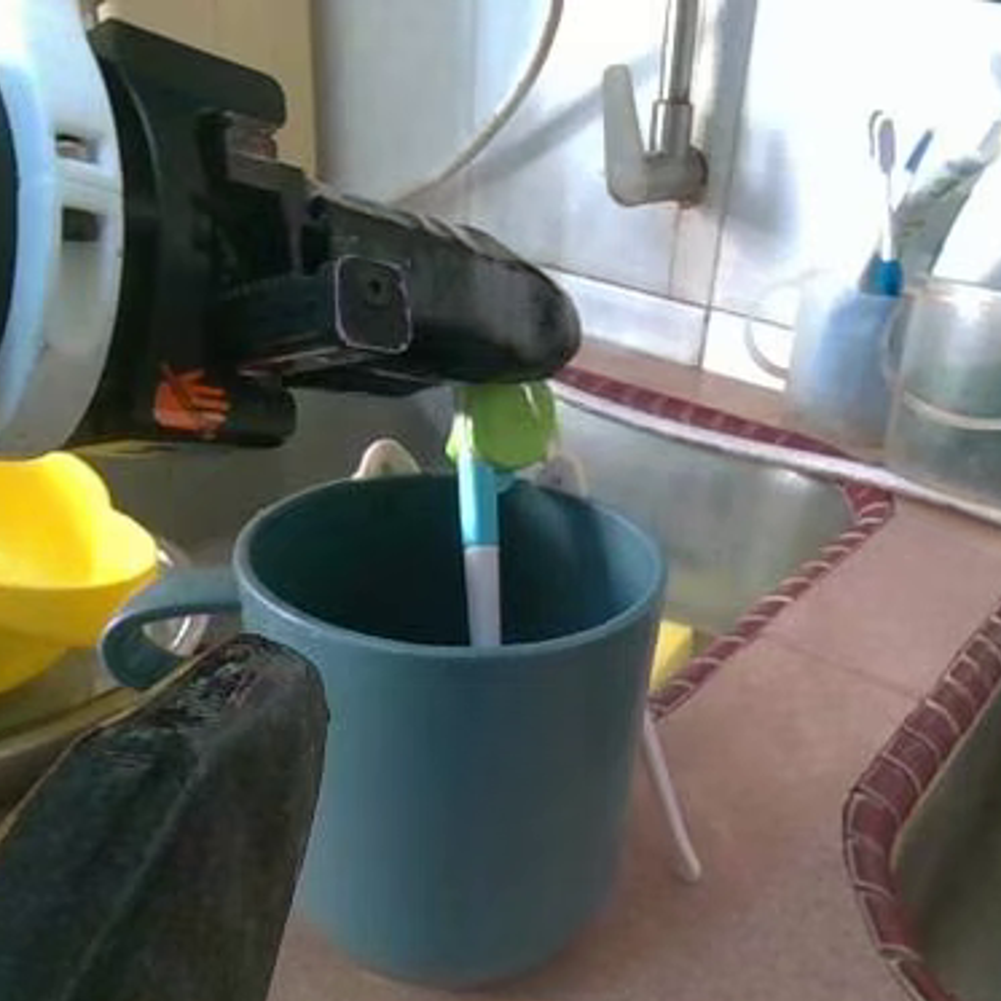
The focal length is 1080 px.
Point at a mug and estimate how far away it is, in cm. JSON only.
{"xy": [449, 715], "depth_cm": 18.6}
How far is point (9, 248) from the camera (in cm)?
13.7
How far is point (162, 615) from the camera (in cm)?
21.5
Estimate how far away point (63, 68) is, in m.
0.14
